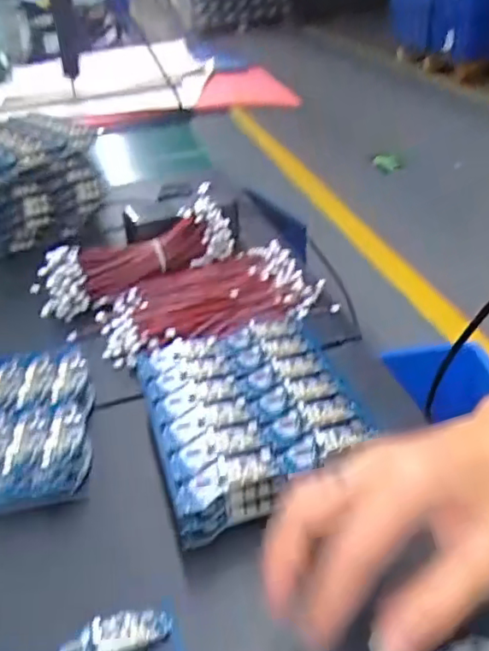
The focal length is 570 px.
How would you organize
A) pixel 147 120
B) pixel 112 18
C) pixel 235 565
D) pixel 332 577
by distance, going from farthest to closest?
pixel 112 18
pixel 147 120
pixel 235 565
pixel 332 577

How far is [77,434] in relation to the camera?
1.374ft

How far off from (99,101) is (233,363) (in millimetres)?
1030

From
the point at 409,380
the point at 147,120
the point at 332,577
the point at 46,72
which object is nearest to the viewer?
the point at 332,577

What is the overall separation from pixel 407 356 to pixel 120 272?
2.665 feet

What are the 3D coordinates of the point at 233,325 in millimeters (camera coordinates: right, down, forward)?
(-10, 0, 554)

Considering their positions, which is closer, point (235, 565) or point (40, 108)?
point (235, 565)

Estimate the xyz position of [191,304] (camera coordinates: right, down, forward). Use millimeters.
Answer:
(-53, -21, 577)

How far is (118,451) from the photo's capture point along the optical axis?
1.541 feet

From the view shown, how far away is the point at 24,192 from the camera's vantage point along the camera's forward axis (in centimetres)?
67.3

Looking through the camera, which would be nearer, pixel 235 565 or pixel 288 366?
pixel 235 565

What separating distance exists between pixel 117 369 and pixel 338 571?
0.309 metres

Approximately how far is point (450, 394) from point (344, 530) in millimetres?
1046

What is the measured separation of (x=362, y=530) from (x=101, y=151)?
41.76 inches

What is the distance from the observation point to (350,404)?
15.98 inches

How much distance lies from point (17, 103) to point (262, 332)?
3.453 feet

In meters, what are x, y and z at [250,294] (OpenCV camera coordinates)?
(0.006, -0.032, 0.585)

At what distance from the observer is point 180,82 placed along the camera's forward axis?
1.363m

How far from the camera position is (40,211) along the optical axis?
695 mm

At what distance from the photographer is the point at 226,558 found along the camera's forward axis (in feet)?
1.266

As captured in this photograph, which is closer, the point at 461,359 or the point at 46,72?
the point at 461,359

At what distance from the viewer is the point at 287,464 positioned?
1.197ft

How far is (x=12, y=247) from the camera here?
2.329 ft
